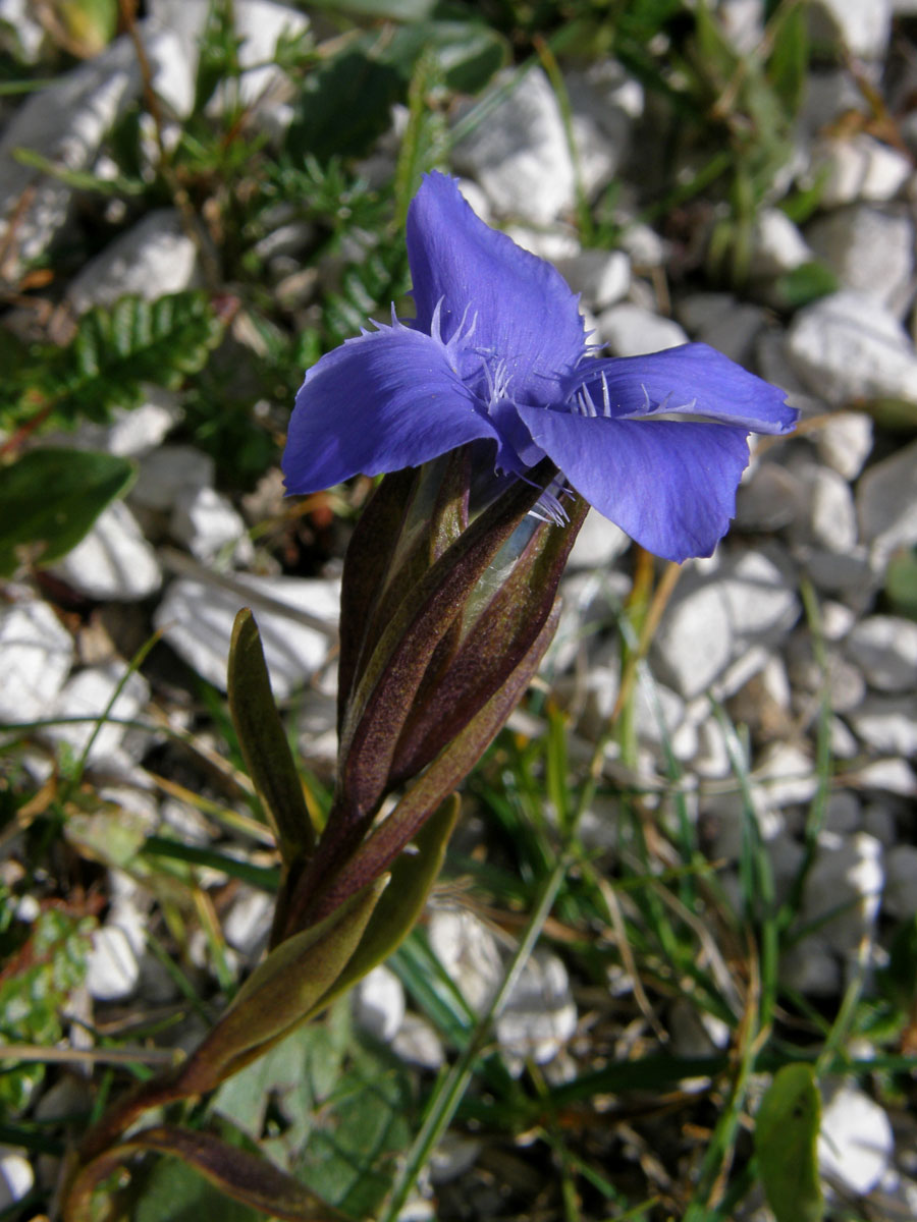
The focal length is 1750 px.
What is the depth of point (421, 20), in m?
0.251
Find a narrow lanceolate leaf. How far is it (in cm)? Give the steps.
Location: (433, 782)
Edges: (316, 919), (557, 609)
Span in the image = √((557 − 316)² + (919 − 609)²) = 393 px
True span ≈ 3.3 cm
Depth = focal length × true span ÷ span in the image = 1750 × 3.3 ÷ 393 = 14.7 cm
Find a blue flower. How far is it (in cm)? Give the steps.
Location: (530, 390)
Edges: (346, 342), (790, 430)
Span in the image = √((790 − 346)² + (430 − 342)²) = 453 px
True span ≈ 3.4 cm
Depth = focal length × true span ÷ span in the image = 1750 × 3.4 ÷ 453 = 13.1 cm
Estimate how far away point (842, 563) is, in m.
0.246
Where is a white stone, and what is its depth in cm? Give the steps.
Location: (275, 619)
Edges: (153, 617), (334, 629)
Span in the image = √((334 − 153)² + (629 − 617)²) = 181 px
True span ≈ 2.2 cm
Depth = focal length × true span ÷ span in the image = 1750 × 2.2 ÷ 181 = 21.3 cm
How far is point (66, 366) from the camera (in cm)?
20.9
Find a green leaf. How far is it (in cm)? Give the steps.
Location: (267, 741)
Edges: (237, 615), (295, 862)
Span in the image = √((295 − 237)² + (862 − 615)²) = 254 px
True span ≈ 2.2 cm
Depth = focal length × true span ÷ span in the image = 1750 × 2.2 ÷ 254 = 15.2 cm
